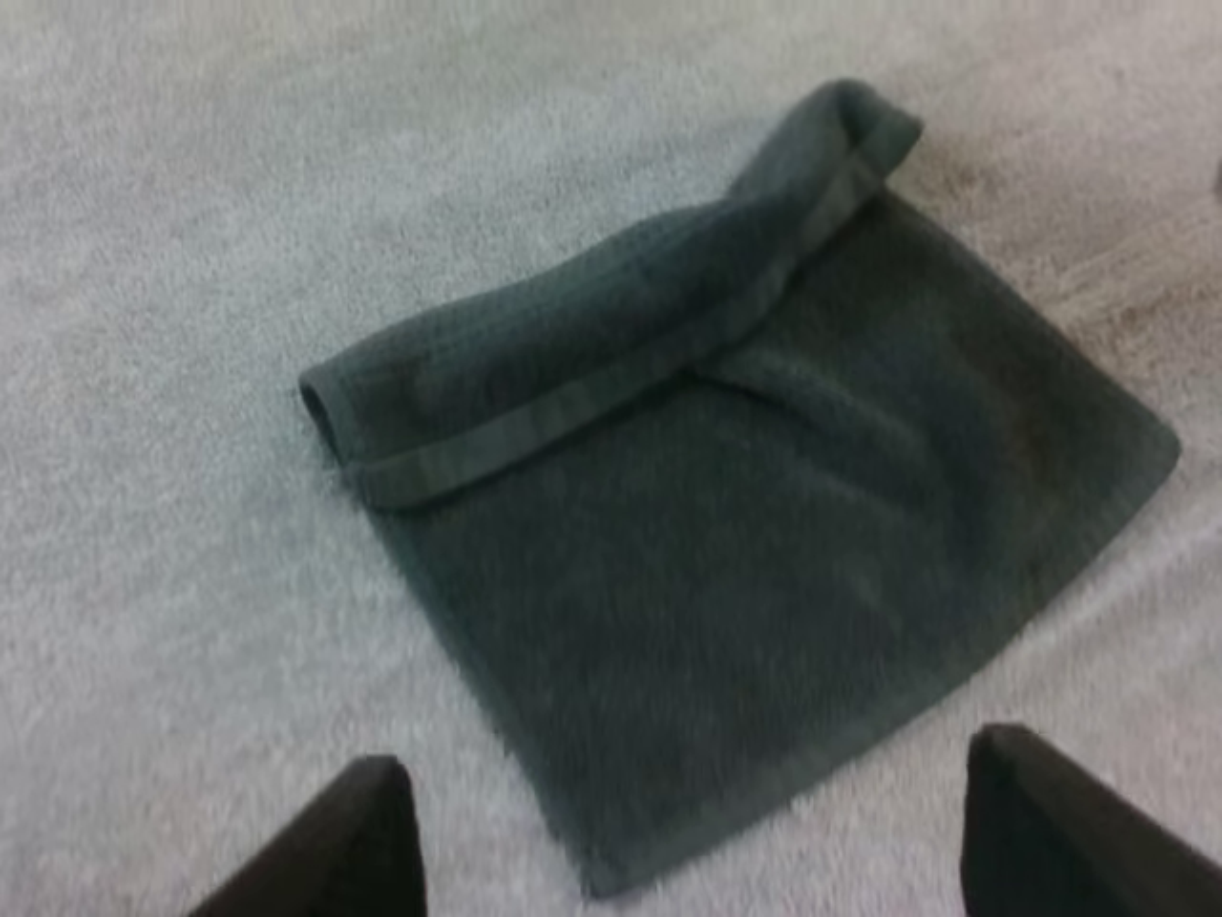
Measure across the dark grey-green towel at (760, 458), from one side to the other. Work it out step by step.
Actual size ≈ 17.9 cm
Edges: (626, 230), (912, 715)
Size in pixels = sqrt((912 - 626)^2 + (715 - 230)^2) = 563 px
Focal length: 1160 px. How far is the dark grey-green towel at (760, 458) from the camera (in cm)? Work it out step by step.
Distance = focal length * actual size / size in pixels = 1160 * 17.9 / 563 = 36.9 cm
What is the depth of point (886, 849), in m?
0.324
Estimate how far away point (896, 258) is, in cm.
40.2
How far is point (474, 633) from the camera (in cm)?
32.4
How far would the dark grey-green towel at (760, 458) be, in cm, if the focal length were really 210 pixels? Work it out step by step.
Distance = focal length * actual size / size in pixels = 210 * 17.9 / 563 = 6.7 cm
